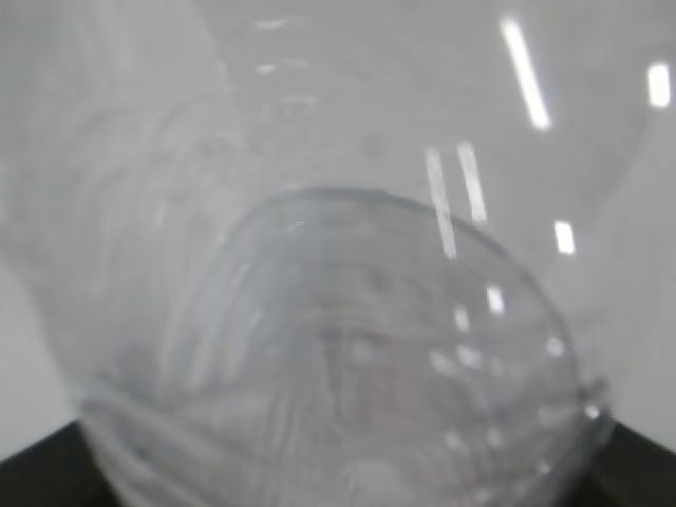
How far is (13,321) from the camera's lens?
13.18 inches
